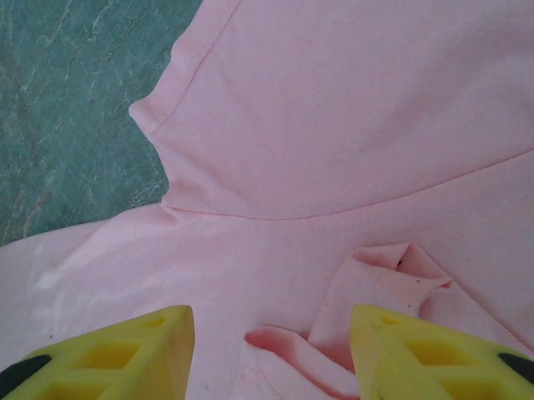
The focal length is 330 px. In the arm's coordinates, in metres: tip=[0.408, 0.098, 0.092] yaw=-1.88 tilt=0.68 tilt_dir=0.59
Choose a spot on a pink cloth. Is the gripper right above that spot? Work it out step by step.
Pink cloth: at (321, 131)
Where the gripper would land: (351, 266)
Gap right in the image: about -0.016 m
Gap up in the image: about 0.064 m
Image right, in the arm's axes = (cos(yaw), sin(yaw)) = (cos(-1.88), sin(-1.88)) = (-0.304, -0.953)
Image up, in the arm's axes = (-sin(yaw), cos(yaw)) = (0.953, -0.304)
Move = gap right * image right + gap up * image up = -0.016 * (-0.304, -0.953) + 0.064 * (0.953, -0.304) = (0.066, -0.004) m
Goal = tip + move = (0.408, 0.098) + (0.066, -0.004) = (0.474, 0.094) m
Distance to move = sqrt(0.066^2 + (-0.004)^2) = 0.066 m
Lined up (within 0.02 m)? 0.066 >= 0.02, so no
